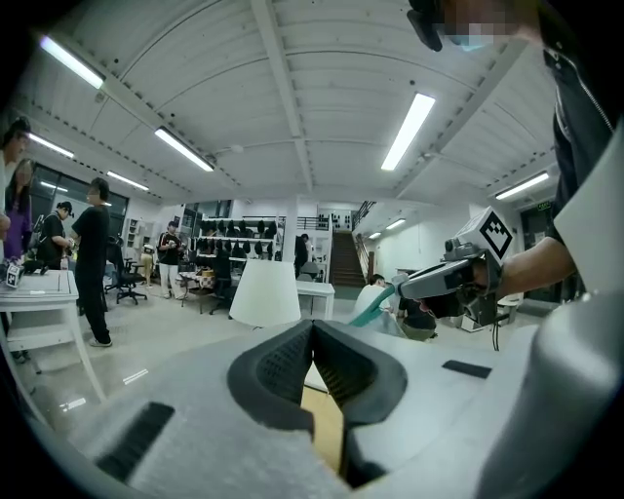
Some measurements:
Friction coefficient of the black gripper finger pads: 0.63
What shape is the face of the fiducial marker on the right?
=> Square, seen tilted
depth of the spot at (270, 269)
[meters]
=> Approximately 0.39 meters.
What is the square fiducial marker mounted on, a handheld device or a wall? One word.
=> Device
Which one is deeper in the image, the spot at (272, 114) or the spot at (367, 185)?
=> The spot at (367, 185).
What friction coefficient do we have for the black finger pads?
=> 0.63
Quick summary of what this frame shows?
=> A fisheye view over black gripper fingers in a bright white workshop, with several people standing around and an arm at right beside a device carrying a black-and-white marker.
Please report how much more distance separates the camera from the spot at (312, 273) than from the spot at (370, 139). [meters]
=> Approximately 1.68 meters.
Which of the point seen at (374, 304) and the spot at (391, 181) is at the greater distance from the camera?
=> The spot at (391, 181).
